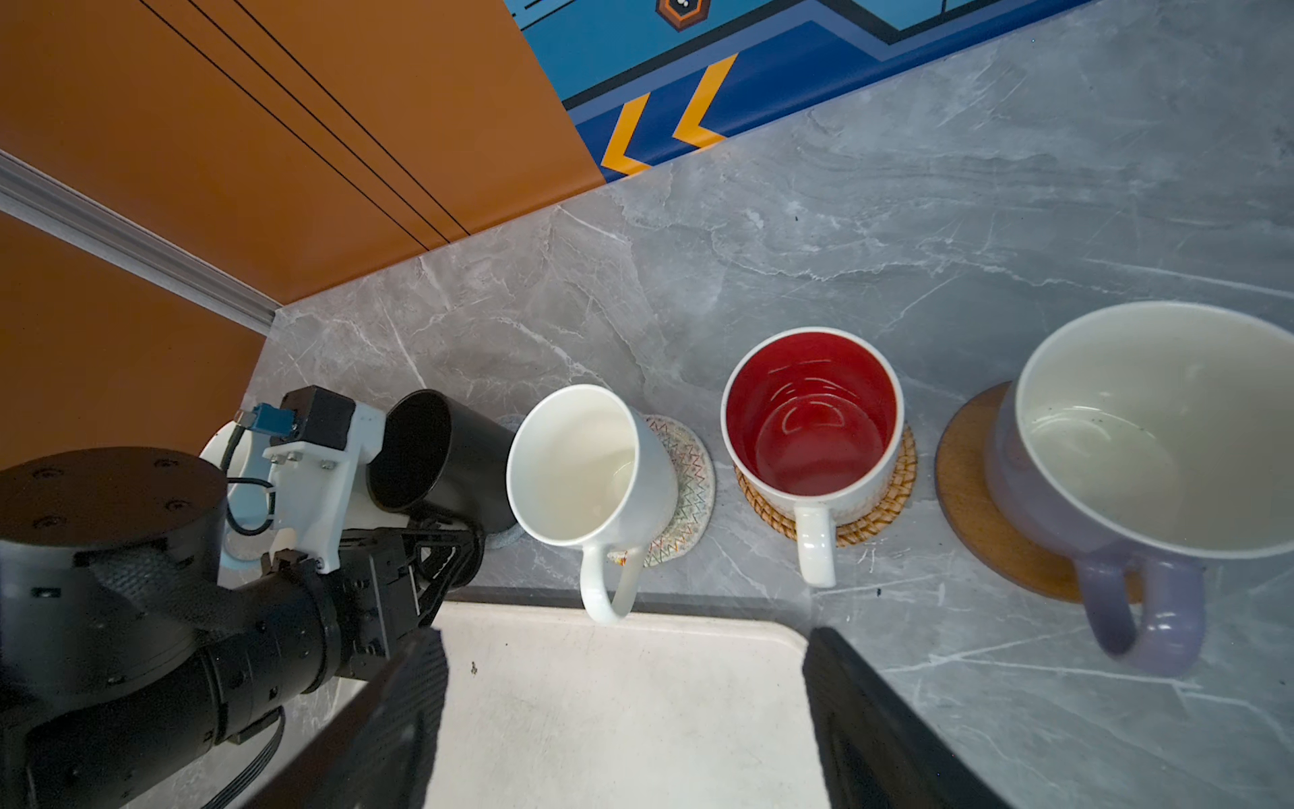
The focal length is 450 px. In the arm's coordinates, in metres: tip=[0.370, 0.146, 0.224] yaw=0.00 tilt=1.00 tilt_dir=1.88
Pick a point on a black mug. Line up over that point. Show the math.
Black mug: pixel (438, 490)
Spot straight below the gripper: (779, 637)
Offset right in the picture ≈ -0.185 m
Offset up in the picture ≈ 0.079 m
Picture right, in the arm's axes = (cos(yaw), sin(yaw)) = (cos(0.00), sin(0.00)) = (1.000, 0.000)
Picture up, in the arm's axes = (-sin(yaw), cos(yaw)) = (0.000, 1.000)
Move = offset right × picture right + offset up × picture up = -0.185 × (1.000, 0.000) + 0.079 × (0.000, 1.000) = (-0.185, 0.079) m
New position = tip + move = (0.370, 0.146) + (-0.185, 0.079) = (0.185, 0.225) m
Length of the move = √((-0.185)² + 0.079²) = 0.201 m
Lined up to begin with (within 0.02 m)? 0.201 ≥ 0.02, so no
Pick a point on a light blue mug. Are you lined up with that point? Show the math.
Light blue mug: pixel (1139, 453)
Spot straight below the gripper: (779, 637)
Offset right in the picture ≈ 0.179 m
Offset up in the picture ≈ 0.073 m
Picture right, in the arm's axes = (cos(yaw), sin(yaw)) = (cos(0.00), sin(0.00)) = (1.000, 0.000)
Picture up, in the arm's axes = (-sin(yaw), cos(yaw)) = (0.000, 1.000)
Move = offset right × picture right + offset up × picture up = 0.179 × (1.000, 0.000) + 0.073 × (0.000, 1.000) = (0.179, 0.073) m
New position = tip + move = (0.370, 0.146) + (0.179, 0.073) = (0.549, 0.219) m
Length of the move = √(0.179² + 0.073²) = 0.193 m
Lined up (within 0.02 m)? 0.193 ≥ 0.02, so no
